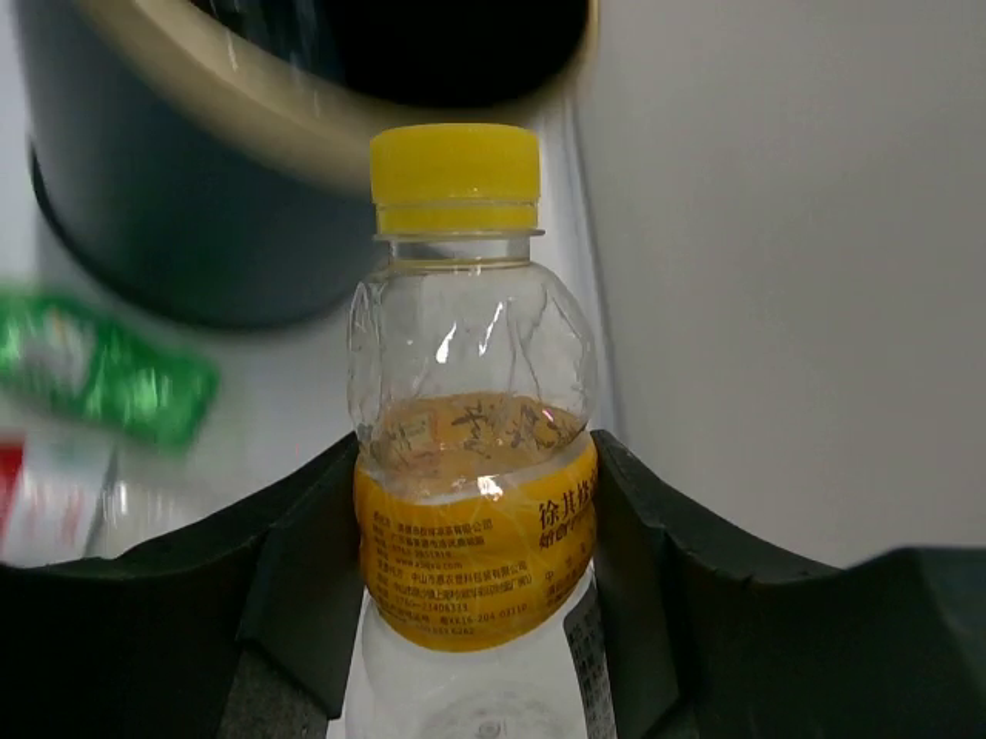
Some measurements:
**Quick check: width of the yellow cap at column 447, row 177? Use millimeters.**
Best guess: 17 mm.

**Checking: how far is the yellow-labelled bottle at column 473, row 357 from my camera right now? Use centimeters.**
10.6 cm, roughly.

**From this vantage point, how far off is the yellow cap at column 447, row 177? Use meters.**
That's 0.098 m.

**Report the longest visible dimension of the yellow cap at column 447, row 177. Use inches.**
Somewhere around 1.1 in.

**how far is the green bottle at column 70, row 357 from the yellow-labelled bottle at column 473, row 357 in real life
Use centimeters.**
That's roughly 30.2 cm.

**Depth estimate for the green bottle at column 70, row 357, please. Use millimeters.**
I'd say 311 mm.

